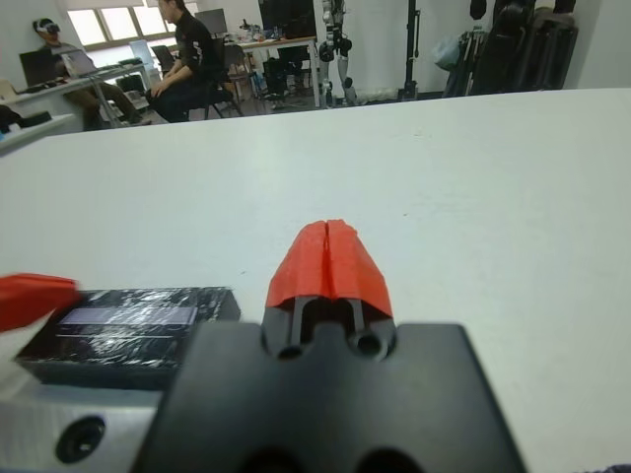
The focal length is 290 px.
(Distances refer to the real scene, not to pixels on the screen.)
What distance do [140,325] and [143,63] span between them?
12.159ft

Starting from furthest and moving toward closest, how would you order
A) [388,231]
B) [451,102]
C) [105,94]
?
[105,94] > [451,102] > [388,231]

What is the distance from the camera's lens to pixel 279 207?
11.94 inches

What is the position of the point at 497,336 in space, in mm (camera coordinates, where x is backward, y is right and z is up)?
(-162, 95, -45)

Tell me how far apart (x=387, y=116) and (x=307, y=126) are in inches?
5.73

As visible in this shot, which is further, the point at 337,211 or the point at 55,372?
the point at 337,211

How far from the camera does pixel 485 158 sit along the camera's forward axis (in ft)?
1.137

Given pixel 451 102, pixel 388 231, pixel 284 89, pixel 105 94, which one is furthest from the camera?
pixel 284 89

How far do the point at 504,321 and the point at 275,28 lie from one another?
375.6 cm

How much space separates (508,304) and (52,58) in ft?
11.118

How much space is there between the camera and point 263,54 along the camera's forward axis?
328.4 cm

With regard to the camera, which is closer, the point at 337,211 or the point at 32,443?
the point at 32,443

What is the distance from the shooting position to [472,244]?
8.85 inches

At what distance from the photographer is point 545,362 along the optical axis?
0.484ft

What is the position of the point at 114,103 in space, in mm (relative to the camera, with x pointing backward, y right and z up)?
(-2592, -1872, 1349)

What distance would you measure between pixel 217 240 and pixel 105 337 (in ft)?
0.394

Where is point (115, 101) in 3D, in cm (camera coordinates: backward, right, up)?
(-258.0, -185.5, 137.0)

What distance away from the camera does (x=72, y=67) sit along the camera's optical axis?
233.8 cm

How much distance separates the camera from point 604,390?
133 mm

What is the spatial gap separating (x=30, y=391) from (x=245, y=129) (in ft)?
1.658

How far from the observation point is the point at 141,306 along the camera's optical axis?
181mm

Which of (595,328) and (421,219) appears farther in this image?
(421,219)

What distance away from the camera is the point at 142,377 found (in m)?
0.153
